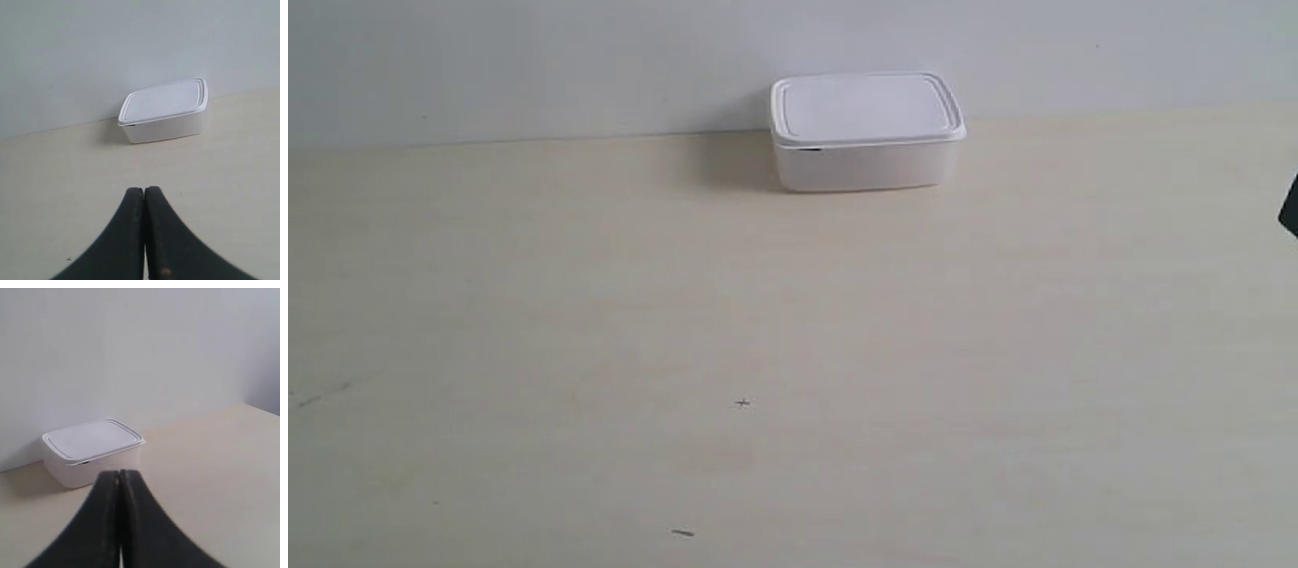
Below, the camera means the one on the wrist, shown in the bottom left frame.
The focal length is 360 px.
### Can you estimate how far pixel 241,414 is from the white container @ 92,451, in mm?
About 544 mm

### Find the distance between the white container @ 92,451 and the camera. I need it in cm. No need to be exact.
About 66 cm

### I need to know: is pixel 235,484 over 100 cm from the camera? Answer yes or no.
No

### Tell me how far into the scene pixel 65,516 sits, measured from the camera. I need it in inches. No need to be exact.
About 23 in

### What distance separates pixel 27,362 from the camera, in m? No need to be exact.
About 0.63 m

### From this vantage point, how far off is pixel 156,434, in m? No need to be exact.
About 0.89 m

